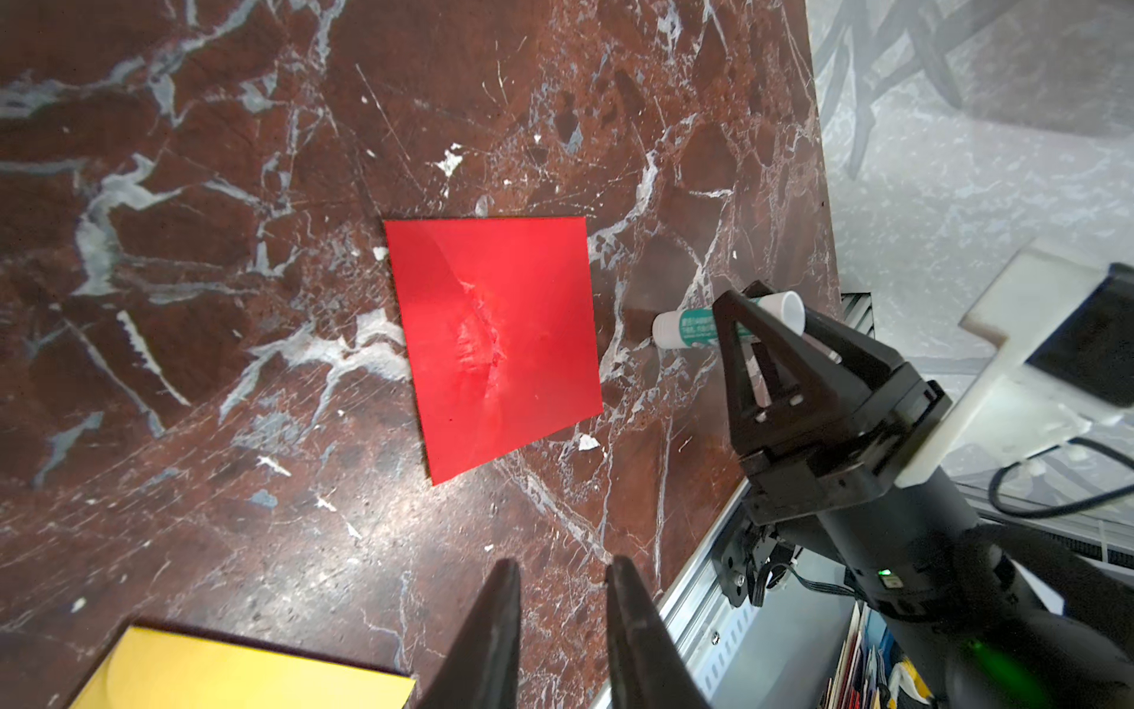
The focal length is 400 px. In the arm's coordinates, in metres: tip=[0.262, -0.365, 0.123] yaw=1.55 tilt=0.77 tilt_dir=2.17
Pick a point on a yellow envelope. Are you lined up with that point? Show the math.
Yellow envelope: pixel (167, 670)
Going straight down, the gripper lands at: (414, 462)
Gap right in the image ≈ -0.082 m
Gap up in the image ≈ -0.050 m
Image right, in the arm's axes = (cos(yaw), sin(yaw)) = (cos(1.55), sin(1.55)) = (0.021, 1.000)
Image up, in the arm's axes = (-sin(yaw), cos(yaw)) = (-1.000, 0.021)
Move = gap right * image right + gap up * image up = -0.082 * (0.021, 1.000) + (-0.050) * (-1.000, 0.021) = (0.048, -0.083) m
Target = tip + move = (0.262, -0.365) + (0.048, -0.083) = (0.310, -0.448) m
Length of the move = sqrt(0.048^2 + (-0.083)^2) = 0.096 m
Lined up (within 0.02 m)? 0.096 >= 0.02, so no
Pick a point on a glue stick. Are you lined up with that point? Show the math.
Glue stick: pixel (683, 328)
Going straight down, the gripper lands at: (414, 462)
Gap right in the image ≈ 0.169 m
Gap up in the image ≈ 0.057 m
Image right, in the arm's axes = (cos(yaw), sin(yaw)) = (cos(1.55), sin(1.55)) = (0.021, 1.000)
Image up, in the arm's axes = (-sin(yaw), cos(yaw)) = (-1.000, 0.021)
Move = gap right * image right + gap up * image up = 0.169 * (0.021, 1.000) + 0.057 * (-1.000, 0.021) = (-0.053, 0.170) m
Target = tip + move = (0.262, -0.365) + (-0.053, 0.170) = (0.209, -0.195) m
Length of the move = sqrt((-0.053)^2 + 0.170^2) = 0.178 m
Lined up (within 0.02 m)? 0.178 >= 0.02, so no
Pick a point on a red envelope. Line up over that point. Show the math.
Red envelope: pixel (490, 279)
Going straight down, the gripper lands at: (414, 462)
Gap right in the image ≈ 0.036 m
Gap up in the image ≈ 0.079 m
Image right, in the arm's axes = (cos(yaw), sin(yaw)) = (cos(1.55), sin(1.55)) = (0.021, 1.000)
Image up, in the arm's axes = (-sin(yaw), cos(yaw)) = (-1.000, 0.021)
Move = gap right * image right + gap up * image up = 0.036 * (0.021, 1.000) + 0.079 * (-1.000, 0.021) = (-0.078, 0.038) m
Target = tip + move = (0.262, -0.365) + (-0.078, 0.038) = (0.184, -0.327) m
Length of the move = sqrt((-0.078)^2 + 0.038^2) = 0.087 m
Lined up already (within 0.02 m)? 0.087 >= 0.02, so no
